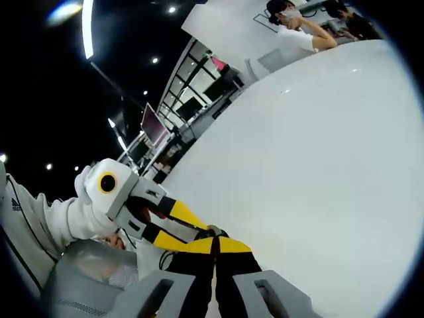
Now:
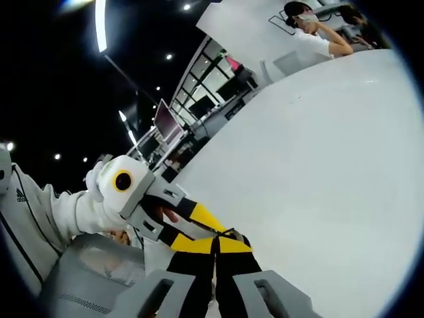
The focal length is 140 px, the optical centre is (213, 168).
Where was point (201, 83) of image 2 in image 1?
[187, 85]
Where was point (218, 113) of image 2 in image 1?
[205, 114]
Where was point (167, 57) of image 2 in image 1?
[153, 61]
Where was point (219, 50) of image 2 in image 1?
[205, 51]
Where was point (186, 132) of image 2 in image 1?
[173, 134]
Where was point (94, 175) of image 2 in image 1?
[82, 179]
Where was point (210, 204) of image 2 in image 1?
[194, 204]
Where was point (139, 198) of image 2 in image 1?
[124, 199]
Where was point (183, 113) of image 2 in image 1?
[171, 116]
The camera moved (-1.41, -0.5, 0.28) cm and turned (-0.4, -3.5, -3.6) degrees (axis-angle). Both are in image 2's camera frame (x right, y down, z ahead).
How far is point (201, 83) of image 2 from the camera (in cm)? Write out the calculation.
In image 1: (187, 85)
Lens distortion: too large to triangulate
Depth ≈ 341.0 cm
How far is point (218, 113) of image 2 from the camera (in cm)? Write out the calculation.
In image 1: (205, 114)
Lens distortion: small
Without the rotation = (205, 114) rotated by (0.4, 3.5, 3.6) degrees = (217, 113)
Shift in x = 217 − 218 = -1 px, too small to triangulate
Depth ≈ 197.6 cm
